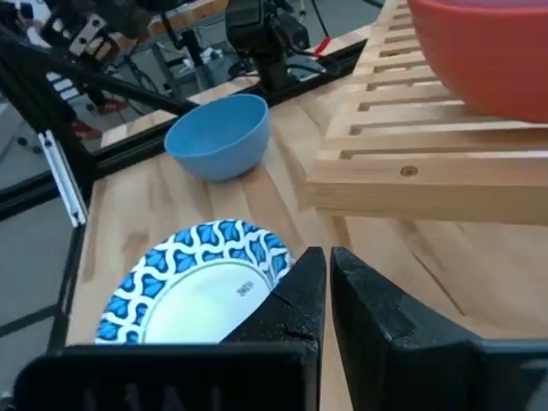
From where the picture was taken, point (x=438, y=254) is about 33.5 centimeters away.
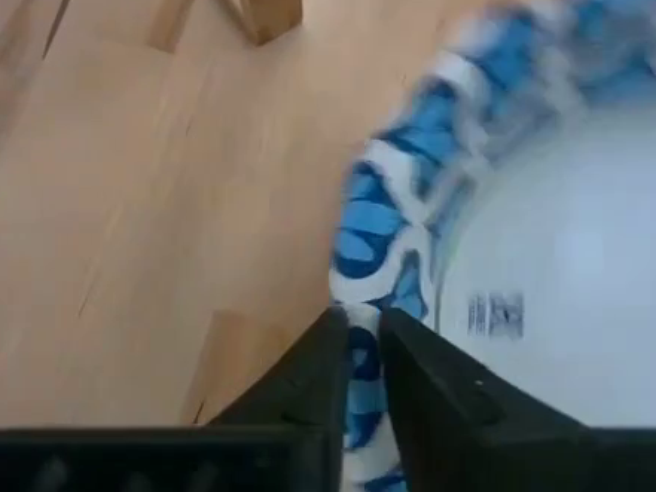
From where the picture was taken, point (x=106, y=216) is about 17.5 centimeters away.
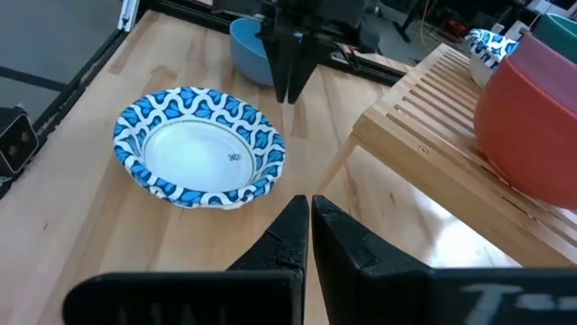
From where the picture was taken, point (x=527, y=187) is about 21.5 centimeters away.
